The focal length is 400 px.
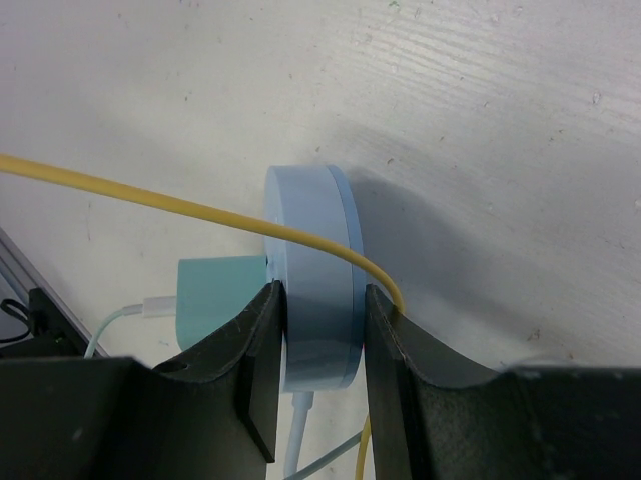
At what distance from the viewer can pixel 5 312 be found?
48.9cm

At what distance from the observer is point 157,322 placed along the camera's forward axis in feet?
1.13

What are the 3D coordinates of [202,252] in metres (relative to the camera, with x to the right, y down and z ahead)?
(-0.093, 0.005, 0.290)

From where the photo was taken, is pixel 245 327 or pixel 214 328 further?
pixel 214 328

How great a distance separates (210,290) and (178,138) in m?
0.15

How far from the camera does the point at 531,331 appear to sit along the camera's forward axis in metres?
0.17

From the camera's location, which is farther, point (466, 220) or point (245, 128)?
point (245, 128)

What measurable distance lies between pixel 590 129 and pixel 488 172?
0.04 metres

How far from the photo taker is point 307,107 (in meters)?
0.21

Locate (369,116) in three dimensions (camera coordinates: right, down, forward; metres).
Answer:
(0.020, -0.064, 0.194)

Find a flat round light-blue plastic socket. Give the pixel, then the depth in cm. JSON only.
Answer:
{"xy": [305, 215], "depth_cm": 13.7}

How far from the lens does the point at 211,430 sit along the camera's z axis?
3.0 cm

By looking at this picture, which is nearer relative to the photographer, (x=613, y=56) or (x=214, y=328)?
(x=613, y=56)

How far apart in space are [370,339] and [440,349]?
0.02m

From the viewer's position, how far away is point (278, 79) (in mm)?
222

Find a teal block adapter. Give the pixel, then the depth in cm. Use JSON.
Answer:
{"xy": [221, 301], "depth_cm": 18.5}

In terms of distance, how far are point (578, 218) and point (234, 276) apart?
14.8cm

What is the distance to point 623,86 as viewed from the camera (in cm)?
13.6

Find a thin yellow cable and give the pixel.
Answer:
(150, 197)

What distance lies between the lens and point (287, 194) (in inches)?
5.56
